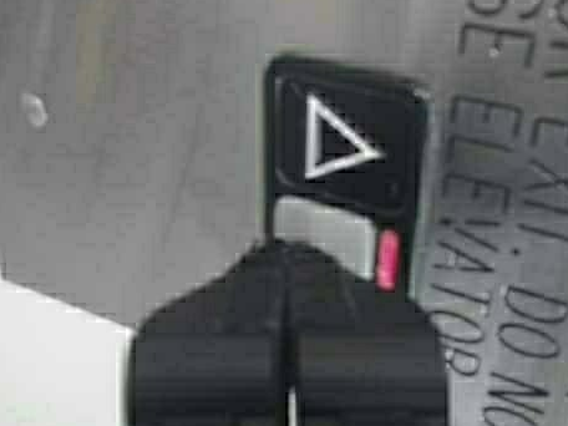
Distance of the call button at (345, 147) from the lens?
16.7 centimetres
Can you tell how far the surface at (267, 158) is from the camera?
17.9 centimetres
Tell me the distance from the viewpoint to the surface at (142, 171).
20.2 centimetres
